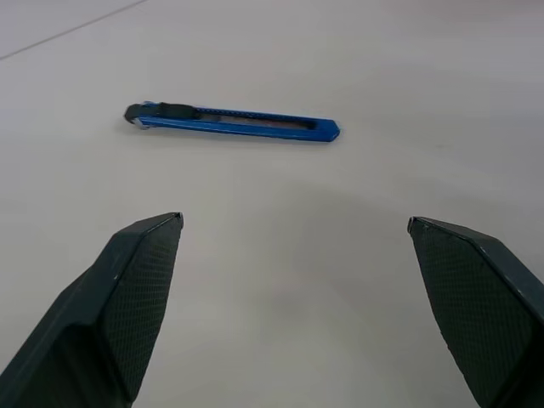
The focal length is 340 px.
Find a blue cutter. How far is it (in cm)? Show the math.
Pixel: (233, 123)
Edge pixels: (124, 113), (339, 129)
Size in pixels = sqrt((339 - 124)^2 + (129 - 113)^2) = 216 px
Actual size ≈ 12.1 cm
Depth = focal length * actual size / size in pixels = 340 * 12.1 / 216 = 19.0 cm
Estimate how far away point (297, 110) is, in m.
0.190
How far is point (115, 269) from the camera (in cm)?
6.4
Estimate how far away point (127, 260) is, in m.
0.066
